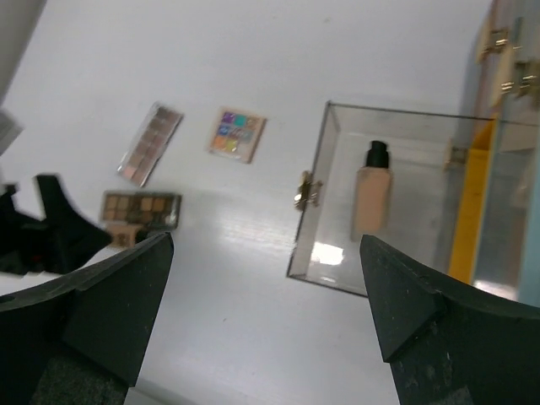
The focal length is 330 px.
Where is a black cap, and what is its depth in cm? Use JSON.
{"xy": [377, 158], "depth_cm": 31.1}
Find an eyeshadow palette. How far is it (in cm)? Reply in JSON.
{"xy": [136, 168], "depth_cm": 50.6}
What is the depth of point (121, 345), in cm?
10.4
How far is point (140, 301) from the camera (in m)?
0.117
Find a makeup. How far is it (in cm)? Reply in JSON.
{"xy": [150, 210], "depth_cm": 48.2}
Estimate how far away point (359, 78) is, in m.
0.449
